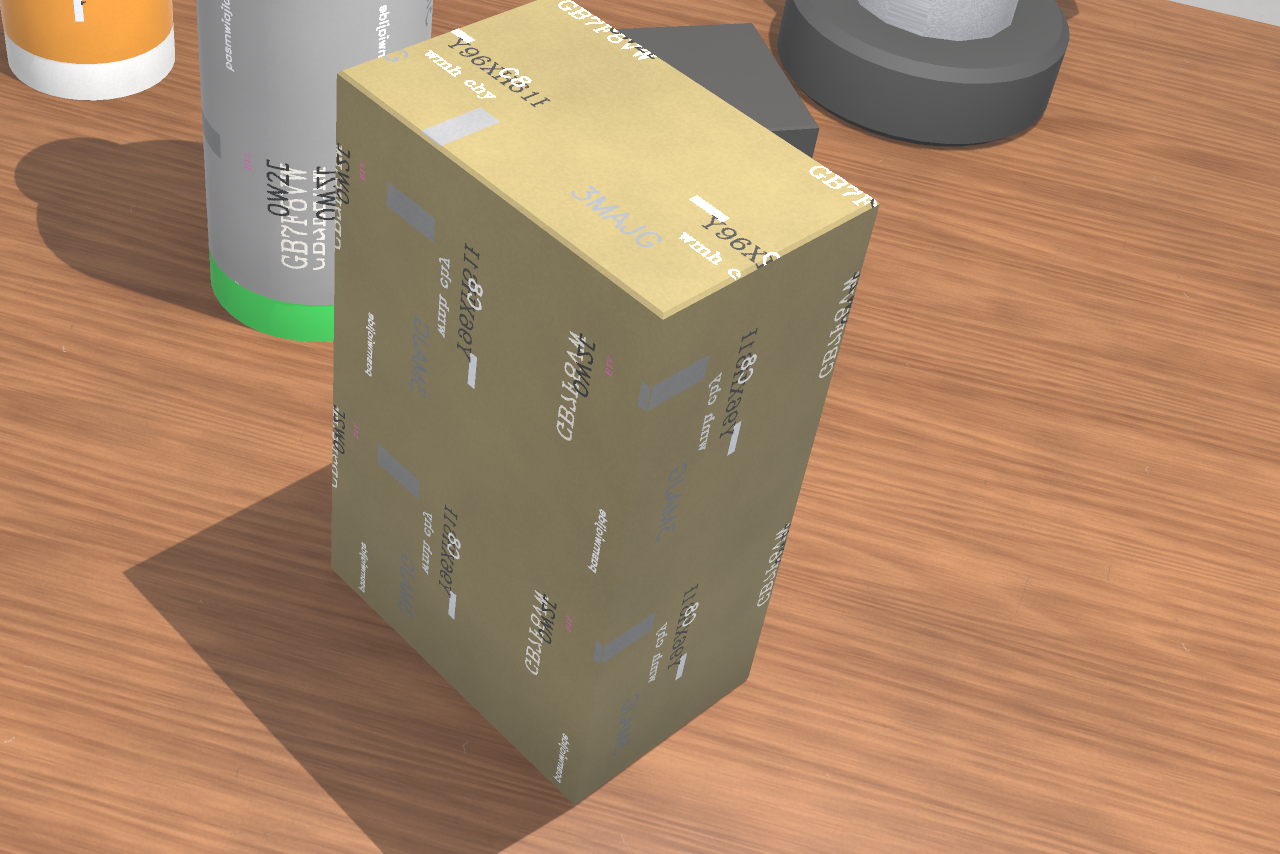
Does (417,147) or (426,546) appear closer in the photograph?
(417,147)

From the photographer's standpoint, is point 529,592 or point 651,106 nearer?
point 651,106

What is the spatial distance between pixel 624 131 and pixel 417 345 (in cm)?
6.9

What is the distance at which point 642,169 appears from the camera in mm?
350

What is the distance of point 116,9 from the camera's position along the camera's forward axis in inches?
23.36

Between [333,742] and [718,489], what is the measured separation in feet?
0.411

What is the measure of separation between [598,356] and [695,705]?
0.456 ft

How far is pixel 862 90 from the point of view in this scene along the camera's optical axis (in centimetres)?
65.2

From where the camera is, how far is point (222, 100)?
19.12 inches

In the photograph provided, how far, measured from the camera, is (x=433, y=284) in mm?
370

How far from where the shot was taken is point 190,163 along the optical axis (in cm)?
59.4

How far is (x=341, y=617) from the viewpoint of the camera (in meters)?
0.458

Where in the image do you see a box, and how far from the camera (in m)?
[575, 373], 0.345 m

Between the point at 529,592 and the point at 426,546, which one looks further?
the point at 426,546

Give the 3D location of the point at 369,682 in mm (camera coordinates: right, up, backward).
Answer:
(-70, -66, -444)

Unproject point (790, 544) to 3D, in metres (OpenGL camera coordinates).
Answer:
(0.044, -0.034, -0.499)

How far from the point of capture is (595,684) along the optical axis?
0.391m

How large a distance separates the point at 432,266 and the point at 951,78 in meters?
0.331
